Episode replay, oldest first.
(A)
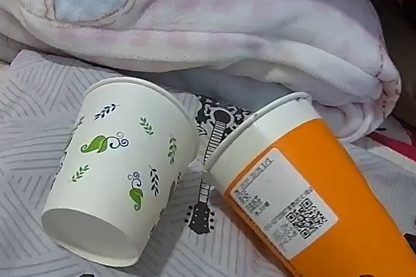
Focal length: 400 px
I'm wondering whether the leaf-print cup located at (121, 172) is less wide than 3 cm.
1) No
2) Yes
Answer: 1
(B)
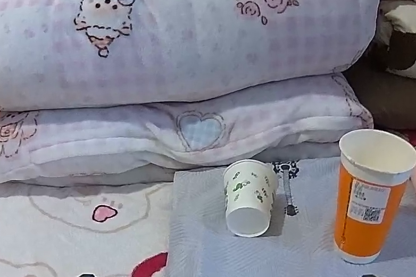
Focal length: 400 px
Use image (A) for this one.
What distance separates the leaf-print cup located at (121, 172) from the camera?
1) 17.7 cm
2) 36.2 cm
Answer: 1
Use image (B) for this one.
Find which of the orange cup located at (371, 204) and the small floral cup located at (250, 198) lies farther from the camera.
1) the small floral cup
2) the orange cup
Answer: 1
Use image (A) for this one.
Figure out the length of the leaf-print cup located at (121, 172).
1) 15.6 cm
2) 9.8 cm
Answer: 2
